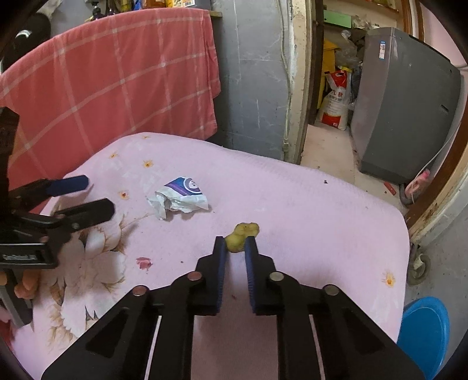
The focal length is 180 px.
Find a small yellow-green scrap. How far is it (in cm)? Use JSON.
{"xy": [241, 234], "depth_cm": 12.5}
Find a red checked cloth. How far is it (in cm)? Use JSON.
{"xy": [117, 73], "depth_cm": 21.3}
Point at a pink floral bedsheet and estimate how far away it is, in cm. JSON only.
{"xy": [292, 205], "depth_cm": 14.5}
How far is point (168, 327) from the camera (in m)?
0.048
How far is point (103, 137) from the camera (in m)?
0.259
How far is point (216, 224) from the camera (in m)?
0.140
